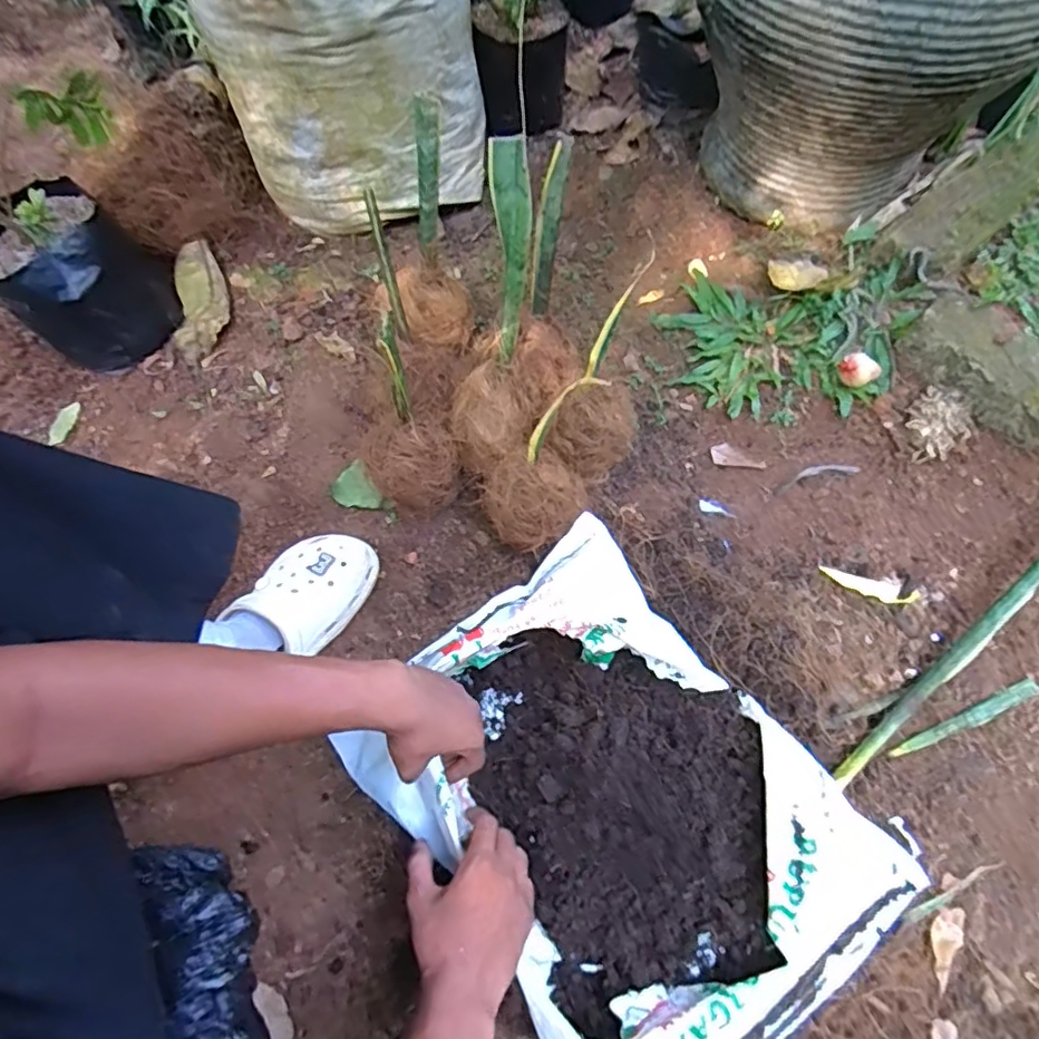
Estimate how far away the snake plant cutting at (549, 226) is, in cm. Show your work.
Endpoints: (561, 137), (534, 315)
True size: about 18.4 cm
Size in the image = sqrt((561 - 534)^2 + (315 - 137)^2) = 180 px
Focal length: about 630 px
Depth = focal length * true size / size in the image = 630 * 18.4 / 180 = 64.4 cm
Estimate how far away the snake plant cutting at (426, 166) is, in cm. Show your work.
Endpoints: (425, 96), (431, 254)
True size: about 16.6 cm
Size in the image = sqrt((431 - 425)^2 + (254 - 96)^2) = 158 px
Depth = focal length * true size / size in the image = 630 * 16.6 / 158 = 66.2 cm
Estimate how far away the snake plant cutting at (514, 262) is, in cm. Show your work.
Endpoints: (495, 137), (509, 360)
True size: about 22.0 cm
Size in the image = sqrt((509 - 495)^2 + (360 - 137)^2) = 223 px
Depth = focal length * true size / size in the image = 630 * 22.0 / 223 = 62.2 cm
